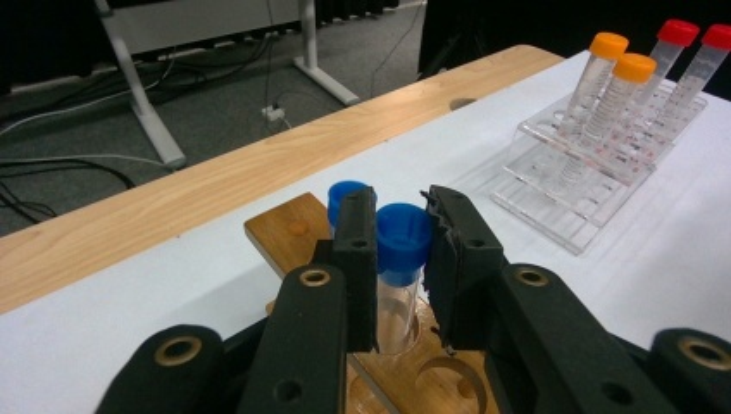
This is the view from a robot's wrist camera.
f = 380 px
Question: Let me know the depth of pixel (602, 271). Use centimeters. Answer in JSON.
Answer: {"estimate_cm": 26.2}

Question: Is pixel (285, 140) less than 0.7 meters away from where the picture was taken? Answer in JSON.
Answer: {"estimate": true}

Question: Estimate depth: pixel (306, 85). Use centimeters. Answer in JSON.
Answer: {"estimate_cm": 175.0}

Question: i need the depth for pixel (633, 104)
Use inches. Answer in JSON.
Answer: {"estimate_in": 11.6}

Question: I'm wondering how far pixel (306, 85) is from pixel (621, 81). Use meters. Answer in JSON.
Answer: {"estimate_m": 1.657}

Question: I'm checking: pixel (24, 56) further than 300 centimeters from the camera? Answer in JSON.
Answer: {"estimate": false}

